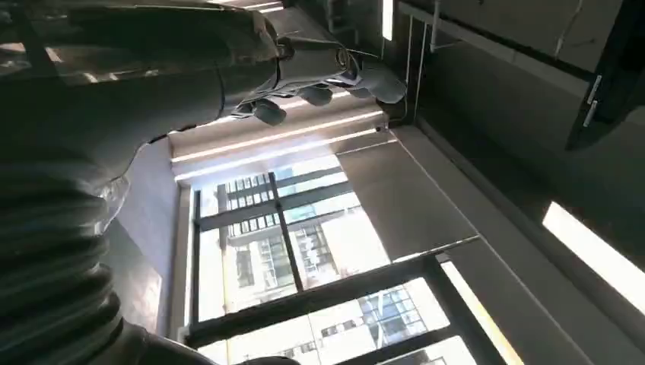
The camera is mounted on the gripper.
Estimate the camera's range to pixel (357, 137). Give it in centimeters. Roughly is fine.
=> The depth is 366cm.
